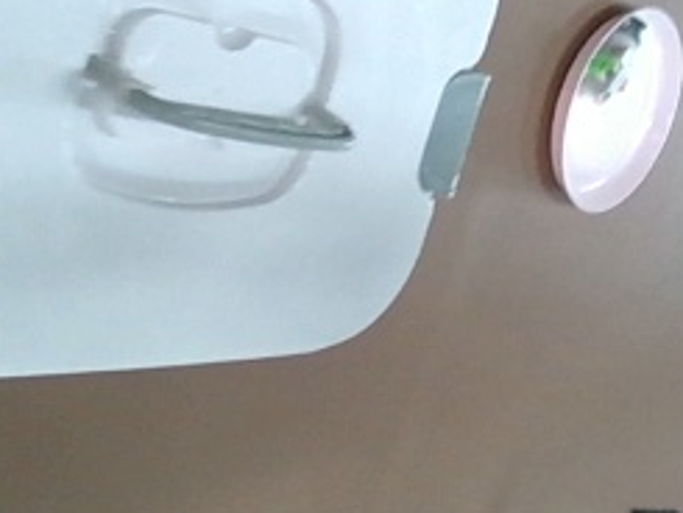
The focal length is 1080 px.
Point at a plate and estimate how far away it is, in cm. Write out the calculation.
Position in the image: (623, 90)
Opposite edges: (582, 210), (649, 9)
Size in pixels = √((649 - 582)² + (210 - 9)²) = 212 px
Real size ≈ 18.2 cm
Depth = focal length · real size / size in pixels = 1080 · 18.2 / 212 = 92.7 cm
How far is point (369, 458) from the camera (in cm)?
85.2
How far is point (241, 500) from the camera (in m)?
0.75
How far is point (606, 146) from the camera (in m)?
0.94
